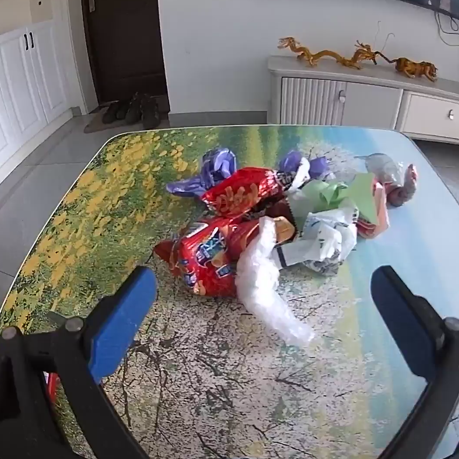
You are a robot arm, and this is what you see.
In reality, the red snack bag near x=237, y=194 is 4 centimetres wide.
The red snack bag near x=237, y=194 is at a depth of 25 centimetres.
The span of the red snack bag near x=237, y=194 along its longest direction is 7 centimetres.
